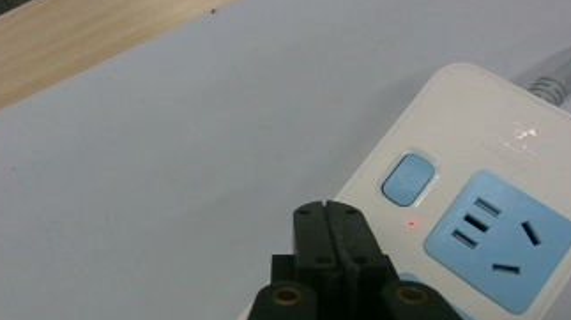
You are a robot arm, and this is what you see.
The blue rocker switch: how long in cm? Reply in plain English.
The overall length of the blue rocker switch works out to 1.9 cm.

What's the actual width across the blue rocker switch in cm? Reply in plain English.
The span of the blue rocker switch from edge to edge is 1.1 cm.

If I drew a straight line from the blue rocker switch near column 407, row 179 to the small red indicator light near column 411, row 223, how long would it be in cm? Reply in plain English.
The distance of the blue rocker switch from the small red indicator light is about 1.5 cm.

